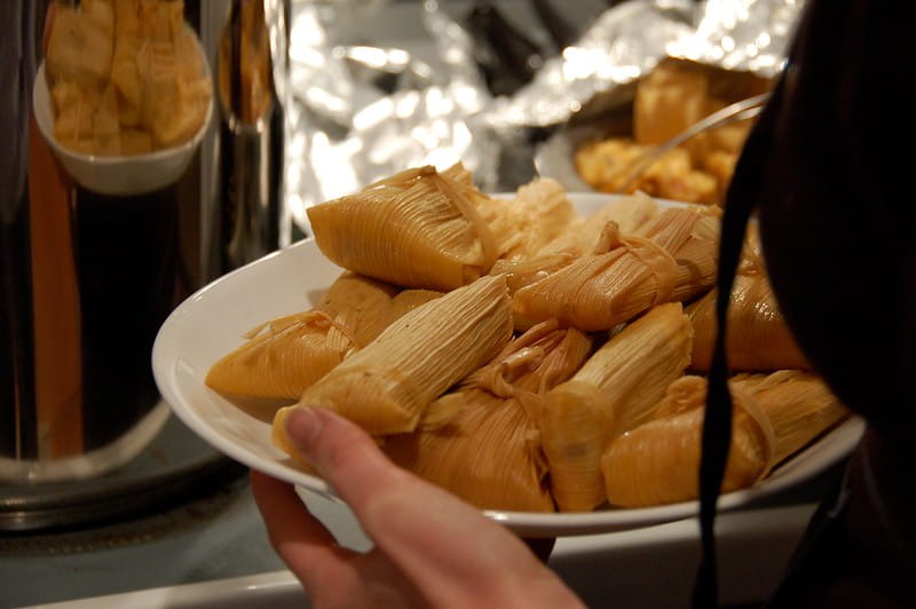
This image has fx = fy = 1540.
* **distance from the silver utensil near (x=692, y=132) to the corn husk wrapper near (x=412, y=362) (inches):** 22.8
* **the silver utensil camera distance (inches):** 45.8
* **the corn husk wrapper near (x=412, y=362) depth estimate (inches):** 25.3
